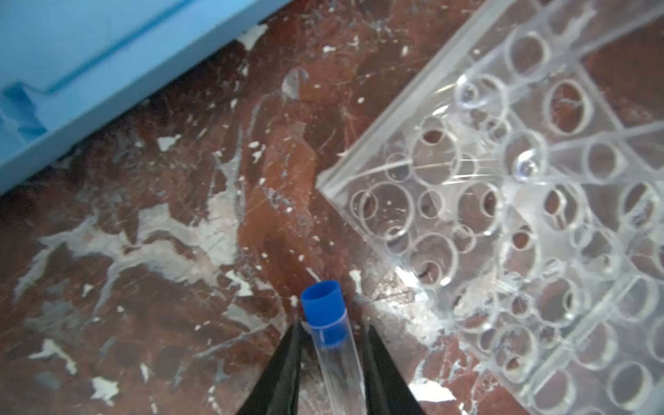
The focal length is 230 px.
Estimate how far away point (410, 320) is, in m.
0.101
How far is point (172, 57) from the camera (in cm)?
7.6
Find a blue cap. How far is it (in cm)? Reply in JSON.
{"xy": [321, 314], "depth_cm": 9.0}
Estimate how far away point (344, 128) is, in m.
0.094
